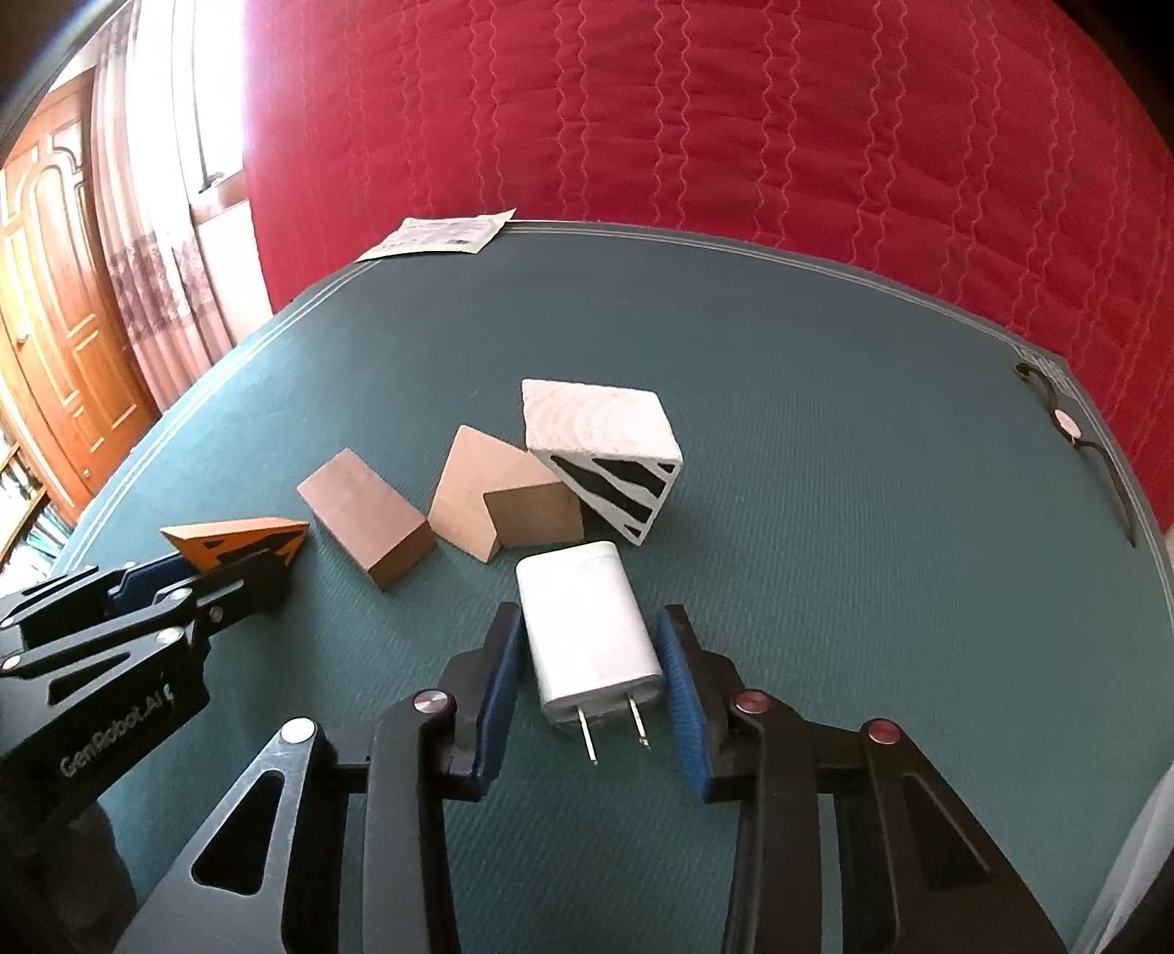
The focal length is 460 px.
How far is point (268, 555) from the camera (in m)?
0.126
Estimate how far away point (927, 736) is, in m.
0.098
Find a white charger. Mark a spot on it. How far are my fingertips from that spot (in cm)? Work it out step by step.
Where the fingertips would meet: at (591, 625), depth ≈ 12.9 cm
White charger: at (593, 654), depth ≈ 10.3 cm
Forward = object depth - fingertip depth = 10.3 - 12.9 = -2.6 cm
Right of the fingertips ≈ 0.0 cm
Down from the fingertips ≈ 0.0 cm
Total distance = √(forward² + right² + down²) = √((-2.6)² + 0.0² + 0.0²) = 2.6 cm
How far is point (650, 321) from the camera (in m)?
0.249
